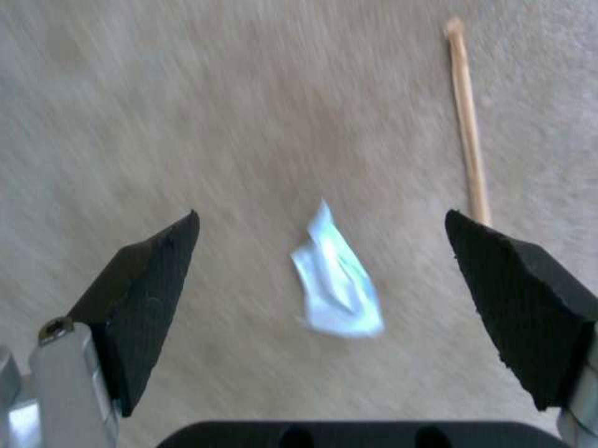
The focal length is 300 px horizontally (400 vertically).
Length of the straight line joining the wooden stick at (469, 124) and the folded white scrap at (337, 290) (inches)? 7.9 inches
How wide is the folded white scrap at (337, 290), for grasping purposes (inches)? 2.6 inches
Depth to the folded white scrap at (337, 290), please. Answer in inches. 12.4 inches
